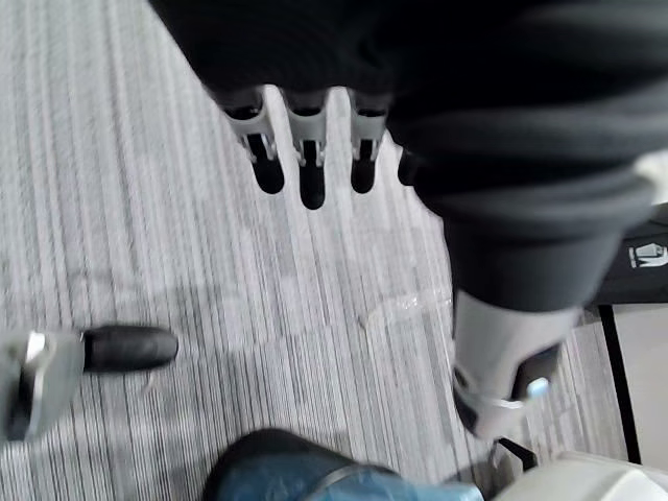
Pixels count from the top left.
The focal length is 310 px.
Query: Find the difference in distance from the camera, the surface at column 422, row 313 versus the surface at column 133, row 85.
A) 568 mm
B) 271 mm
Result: B)
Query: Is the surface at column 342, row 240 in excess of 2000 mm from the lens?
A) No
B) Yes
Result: A)
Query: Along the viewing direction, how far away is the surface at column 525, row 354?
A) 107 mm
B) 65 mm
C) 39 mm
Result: B)
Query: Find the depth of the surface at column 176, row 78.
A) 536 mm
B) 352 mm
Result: A)
